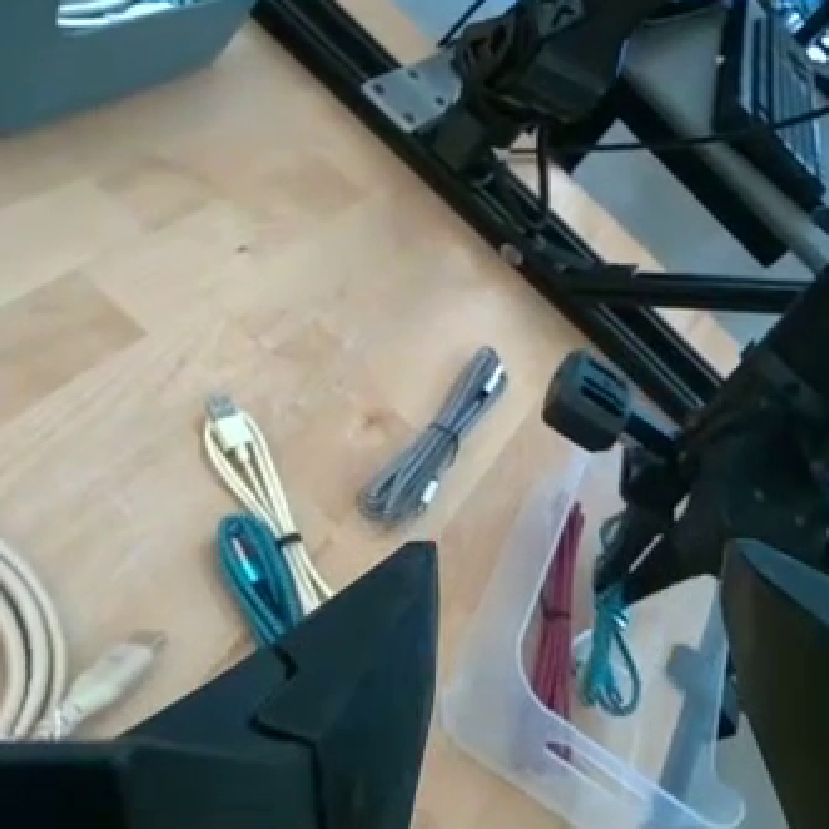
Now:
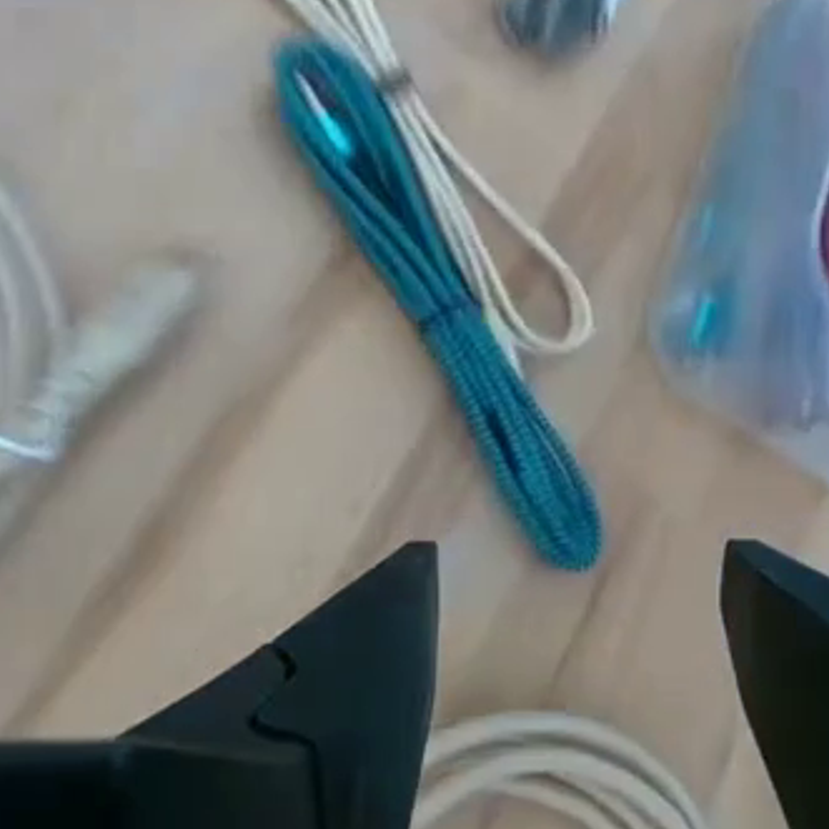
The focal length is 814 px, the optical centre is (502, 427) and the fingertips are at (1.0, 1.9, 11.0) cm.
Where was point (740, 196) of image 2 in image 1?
[502, 612]
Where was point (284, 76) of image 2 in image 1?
[223, 534]
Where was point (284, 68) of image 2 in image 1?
[224, 530]
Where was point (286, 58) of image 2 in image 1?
[227, 525]
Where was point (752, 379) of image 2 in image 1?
[505, 738]
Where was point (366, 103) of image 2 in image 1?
[271, 552]
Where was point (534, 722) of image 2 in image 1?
out of view
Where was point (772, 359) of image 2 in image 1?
[512, 722]
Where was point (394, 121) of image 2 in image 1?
[286, 563]
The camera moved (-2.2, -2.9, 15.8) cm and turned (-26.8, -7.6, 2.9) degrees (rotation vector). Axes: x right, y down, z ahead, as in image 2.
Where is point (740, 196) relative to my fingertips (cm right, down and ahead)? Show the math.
Match in image 1: (502, 612)
Lens distortion: small
Corrected for the turn = (502, 612) rotated by (26.8, 7.6, -2.9) degrees = (613, 220)
Disparity in x = 613 - 740 = -127 px
Pixels from centre = 613 - 502 = 111 px
Depth = (focal length * move right - pixels from centre * move ahead) / disparity = (814 * (-2.2) - 111 * 15.8) / (-127) = (-1790.8 - 1753.8) / (-127) = -3544.6 / (-127) = 27.9 cm
Right of the camera = (x - centre x) * depth / focal length = (740 - 502) * 27.9 / 814 = 8.2 cm
Down from the camera = (y - centre y) * depth / focal length = (196 - 427) * 27.9 / 814 = -7.9 cm
From the fingertips = (right, down, depth) - fingertips = (8.2, -7.9, 27.9) - (1.0, 1.9, 11.0) = (7.2, -9.8, 16.9) cm
Would the fingertips close on that exact spot? no
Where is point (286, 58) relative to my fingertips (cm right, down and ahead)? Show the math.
Match in image 1: (227, 525)
Lens distortion: small
Corrected for the turn = (227, 525) rotated by (26.8, 7.6, -2.9) degrees = (329, 147)
Disparity in y = 147 - 58 = 89 px
Pixels from centre = 147 - 427 = -280 px
Depth = (focal length * move down - pixels from centre * move ahead) / disparity = (814 * (-2.9) - (-280) * 15.8) / 89 = (-2360.6 - (-4424)) / 89 = 2063.4 / 89 = 23.2 cm
Right of the camera = (x - centre x) * depth / focal length = (286 - 502) * 23.2 / 814 = -6.2 cm
Down from the camera = (y - centre y) * depth / focal length = (58 - 427) * 23.2 / 814 = -10.5 cm
From the fingertips = (right, down, depth) - fingertips = (-6.2, -10.5, 23.2) - (1.0, 1.9, 11.0) = (-7.2, -12.4, 12.2) cm
Would the fingertips close on that exact spot? no
